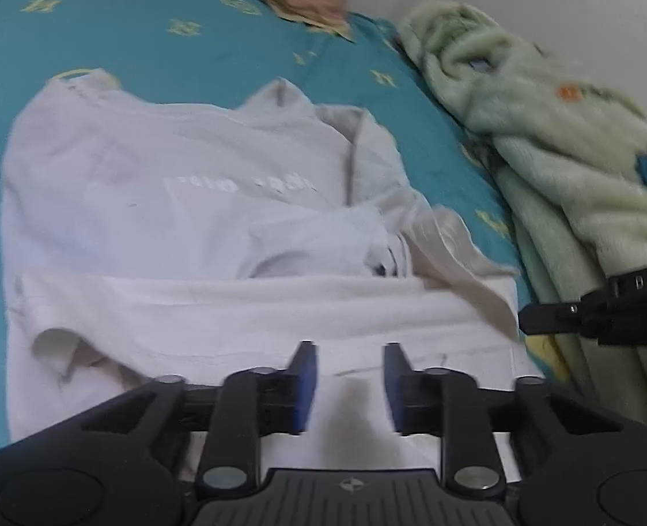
[request] does the camera sit more than 36 cm from the shirt at (210, 217)
[reply] no
[request] Measure how far the shirt at (210, 217) and the bedsheet at (233, 38) are from each other. (Unit: centimetres)
[reply] about 38.6 cm
[request] How far away does the bedsheet at (233, 38) sit from the point where this was shot, in centimetres?
[reply] about 53.5 cm
[request] point (212, 76) vs point (303, 206), which is further away
[reply] point (212, 76)
[request] Find the difference in distance from the camera, point (343, 62) versus point (210, 469). (Unit: centimetres)
[reply] about 60.2 cm
[request] What is the distance between point (212, 76) and point (34, 521), measured point to point, in centimetres?
[reply] about 47.3 cm
[request] What is the distance between the camera and point (408, 402), in centimetres?
[reply] about 9.9 cm
